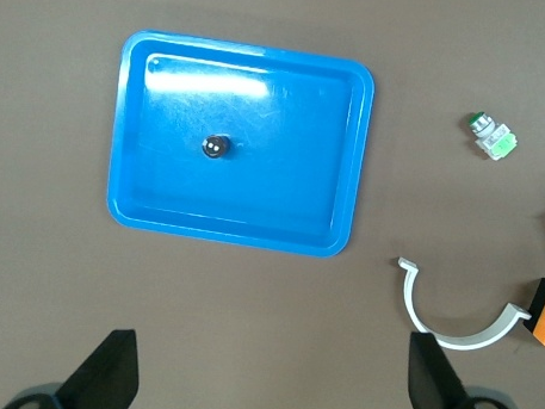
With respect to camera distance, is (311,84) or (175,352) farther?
(175,352)

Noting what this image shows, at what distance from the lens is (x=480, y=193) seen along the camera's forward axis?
2.054ft

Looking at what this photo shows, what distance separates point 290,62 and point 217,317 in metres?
0.38

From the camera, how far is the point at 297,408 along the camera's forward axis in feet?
2.31

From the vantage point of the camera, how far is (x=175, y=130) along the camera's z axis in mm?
647

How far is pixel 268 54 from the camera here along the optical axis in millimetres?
591

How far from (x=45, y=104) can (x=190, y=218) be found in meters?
0.26

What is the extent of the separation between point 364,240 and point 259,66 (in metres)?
0.28

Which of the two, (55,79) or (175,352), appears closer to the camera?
(55,79)

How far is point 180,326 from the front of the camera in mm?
695

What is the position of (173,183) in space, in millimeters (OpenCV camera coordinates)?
(-138, -31, 660)

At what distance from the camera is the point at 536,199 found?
0.62 meters

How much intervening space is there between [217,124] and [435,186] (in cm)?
31.5

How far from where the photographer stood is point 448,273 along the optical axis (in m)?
0.65

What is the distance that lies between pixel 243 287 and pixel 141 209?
18.3cm

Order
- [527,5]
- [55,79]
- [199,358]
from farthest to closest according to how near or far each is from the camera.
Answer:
[199,358] → [55,79] → [527,5]

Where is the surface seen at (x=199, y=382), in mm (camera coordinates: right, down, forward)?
(-107, 265, 708)

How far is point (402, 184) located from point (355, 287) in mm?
163

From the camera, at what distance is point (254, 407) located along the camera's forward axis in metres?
0.71

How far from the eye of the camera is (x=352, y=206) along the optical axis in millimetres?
622

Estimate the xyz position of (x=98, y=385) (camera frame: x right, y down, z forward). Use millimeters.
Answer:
(-46, 48, 127)

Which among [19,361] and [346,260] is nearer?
[346,260]

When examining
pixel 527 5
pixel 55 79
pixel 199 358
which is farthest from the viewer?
pixel 199 358
